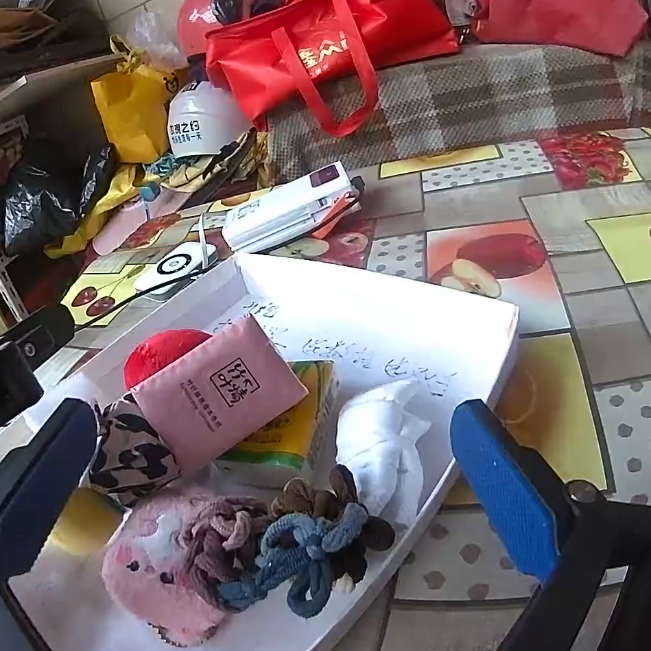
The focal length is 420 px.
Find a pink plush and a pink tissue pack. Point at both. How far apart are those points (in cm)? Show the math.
Pink plush: pixel (146, 555), depth: about 14.6 cm
Pink tissue pack: pixel (234, 382), depth: about 19.8 cm
Offset in the image plane: about 7.6 cm
Depth offset = 19.8 - 14.6 = 5.2 cm
Total distance = sqrt(offset in the image plane^2 + depth offset^2) = sqrt(7.6^2 + 5.2^2) = 9.2 cm
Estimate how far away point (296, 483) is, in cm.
15.6
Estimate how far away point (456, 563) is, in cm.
14.1
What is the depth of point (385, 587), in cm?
14.3
